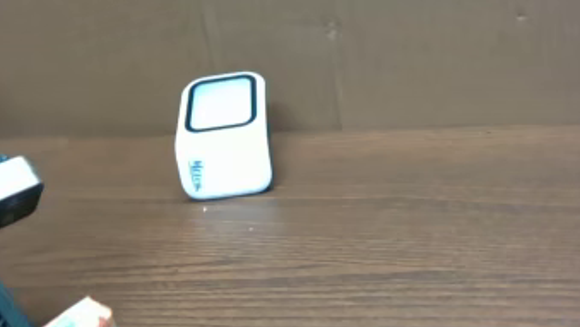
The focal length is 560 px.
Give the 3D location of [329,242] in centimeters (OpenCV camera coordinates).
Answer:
(3.2, 6.4, 45.2)

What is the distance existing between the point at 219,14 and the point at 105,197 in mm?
242

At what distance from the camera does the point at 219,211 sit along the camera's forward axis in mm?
523

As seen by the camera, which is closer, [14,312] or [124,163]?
[14,312]

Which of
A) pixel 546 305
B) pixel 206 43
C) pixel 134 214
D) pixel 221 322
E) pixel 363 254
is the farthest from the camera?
pixel 206 43

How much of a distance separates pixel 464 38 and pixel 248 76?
22.5 centimetres

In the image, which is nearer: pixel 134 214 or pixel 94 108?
pixel 134 214

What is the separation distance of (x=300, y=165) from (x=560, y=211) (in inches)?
9.90

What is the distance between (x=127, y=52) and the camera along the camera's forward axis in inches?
27.36

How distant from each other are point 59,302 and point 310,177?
0.255m

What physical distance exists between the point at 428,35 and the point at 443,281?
0.287 meters

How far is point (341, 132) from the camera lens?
0.649 m

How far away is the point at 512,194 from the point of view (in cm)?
47.5

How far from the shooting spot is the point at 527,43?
0.550 metres

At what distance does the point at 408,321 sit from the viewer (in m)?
0.360

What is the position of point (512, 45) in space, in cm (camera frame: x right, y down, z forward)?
(22.2, -11.8, 55.4)

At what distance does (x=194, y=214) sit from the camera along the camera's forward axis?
52.3 cm

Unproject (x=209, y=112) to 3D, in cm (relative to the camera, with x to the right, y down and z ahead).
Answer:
(-8.0, -5.1, 55.3)

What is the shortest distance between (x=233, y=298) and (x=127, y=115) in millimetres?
413

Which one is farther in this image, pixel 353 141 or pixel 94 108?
pixel 94 108

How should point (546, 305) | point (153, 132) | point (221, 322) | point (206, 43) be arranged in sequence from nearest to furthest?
point (546, 305) < point (221, 322) < point (206, 43) < point (153, 132)

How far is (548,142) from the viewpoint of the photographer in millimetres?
549

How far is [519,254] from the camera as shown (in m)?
0.401
